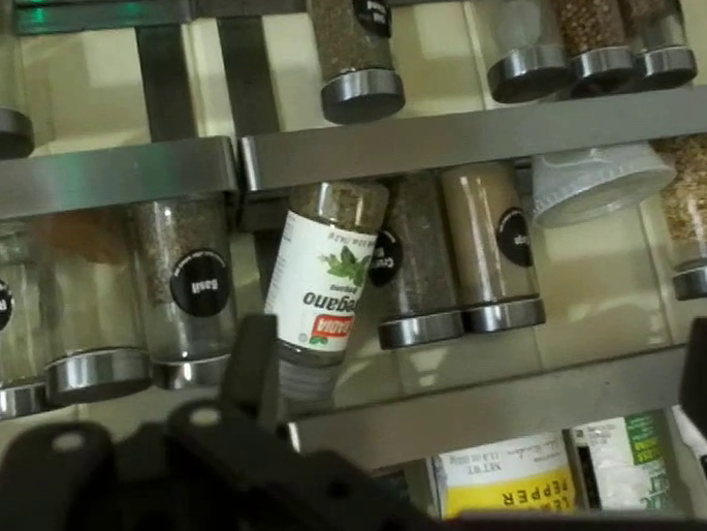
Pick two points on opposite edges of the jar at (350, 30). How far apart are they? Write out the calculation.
Physical size ~ 4.0 cm
Edges: (314, 36), (391, 24)
Size in pixels = sqrt((391 - 314)**2 + (36 - 24)**2) = 78 px
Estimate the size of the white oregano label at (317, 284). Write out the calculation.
Physical size ~ 5.6 cm
Edges: (301, 346), (332, 227)
Size in pixels = sqrt((332 - 301)**2 + (346 - 227)**2) = 123 px
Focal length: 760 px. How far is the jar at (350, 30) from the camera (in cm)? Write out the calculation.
Depth = focal length * physical size / size in pixels = 760 * 4.0 / 78 = 39.0 cm
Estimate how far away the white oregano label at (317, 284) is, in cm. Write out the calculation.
Depth = focal length * physical size / size in pixels = 760 * 5.6 / 123 = 34.6 cm
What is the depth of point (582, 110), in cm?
36.1
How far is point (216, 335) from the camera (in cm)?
34.5
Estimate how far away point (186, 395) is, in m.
0.369
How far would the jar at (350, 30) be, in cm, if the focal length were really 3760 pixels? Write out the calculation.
Depth = focal length * physical size / size in pixels = 3760 * 4.0 / 78 = 192.8 cm
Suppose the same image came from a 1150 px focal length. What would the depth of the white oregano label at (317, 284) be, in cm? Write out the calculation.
Depth = focal length * physical size / size in pixels = 1150 * 5.6 / 123 = 52.4 cm
